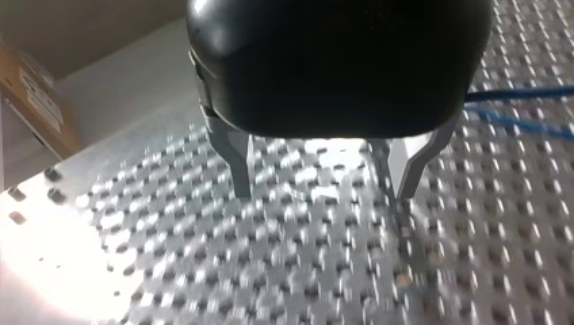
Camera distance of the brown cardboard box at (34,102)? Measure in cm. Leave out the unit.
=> 139.9
